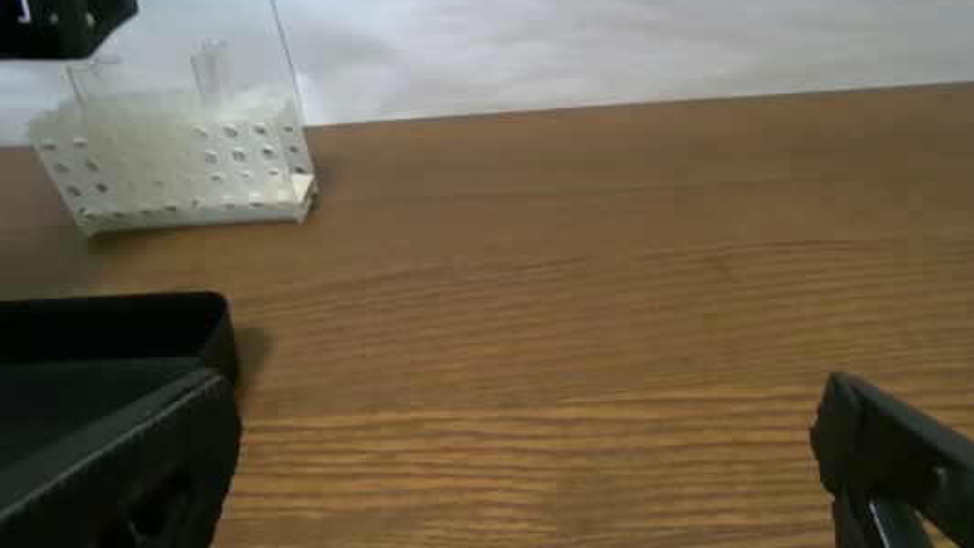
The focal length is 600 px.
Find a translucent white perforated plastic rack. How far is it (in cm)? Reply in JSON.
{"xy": [163, 160], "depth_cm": 44.5}
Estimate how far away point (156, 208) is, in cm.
46.7
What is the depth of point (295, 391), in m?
0.330
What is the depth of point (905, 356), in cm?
32.6
